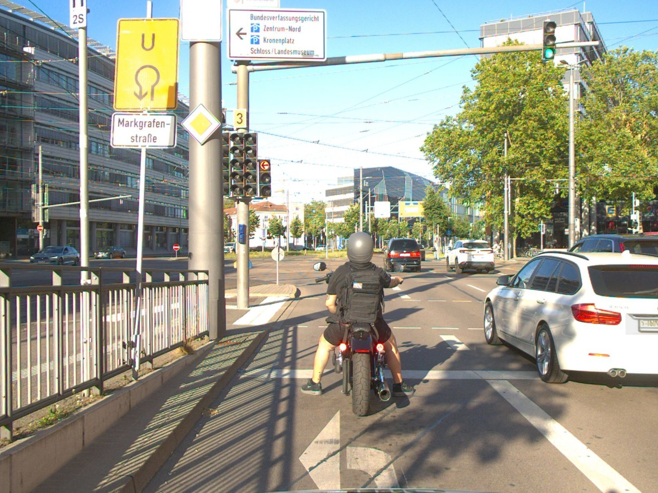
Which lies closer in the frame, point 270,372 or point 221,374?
point 221,374

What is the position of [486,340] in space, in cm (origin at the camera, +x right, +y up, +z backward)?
(252, -144, -1055)

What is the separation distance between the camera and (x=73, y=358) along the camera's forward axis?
4.74 metres

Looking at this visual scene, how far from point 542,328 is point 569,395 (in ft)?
3.89

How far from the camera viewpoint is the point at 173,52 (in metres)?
6.40

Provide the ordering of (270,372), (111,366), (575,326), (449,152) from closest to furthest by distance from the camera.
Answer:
(111,366)
(575,326)
(270,372)
(449,152)

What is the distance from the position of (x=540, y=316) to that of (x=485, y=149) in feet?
187

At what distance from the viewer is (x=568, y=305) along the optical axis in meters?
7.00

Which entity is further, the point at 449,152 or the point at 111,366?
the point at 449,152

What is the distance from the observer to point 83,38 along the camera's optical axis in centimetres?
520

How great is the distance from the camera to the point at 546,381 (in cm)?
740

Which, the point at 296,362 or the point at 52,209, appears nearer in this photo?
the point at 296,362

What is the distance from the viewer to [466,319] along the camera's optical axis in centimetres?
1331

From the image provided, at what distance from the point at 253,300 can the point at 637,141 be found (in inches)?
2088

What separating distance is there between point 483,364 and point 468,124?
64.3 metres

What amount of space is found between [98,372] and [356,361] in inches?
83.2

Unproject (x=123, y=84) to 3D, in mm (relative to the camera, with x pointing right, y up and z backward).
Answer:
(-1942, 1467, -6374)

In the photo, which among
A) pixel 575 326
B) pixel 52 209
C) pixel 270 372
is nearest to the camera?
pixel 575 326

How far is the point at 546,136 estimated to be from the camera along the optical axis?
60.7 metres

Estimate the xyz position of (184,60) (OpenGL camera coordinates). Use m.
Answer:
(-1.37, 1.68, -6.34)

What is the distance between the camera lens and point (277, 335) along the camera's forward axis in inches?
433

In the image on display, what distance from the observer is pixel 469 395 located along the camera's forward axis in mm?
6826

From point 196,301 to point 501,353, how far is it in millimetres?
4264
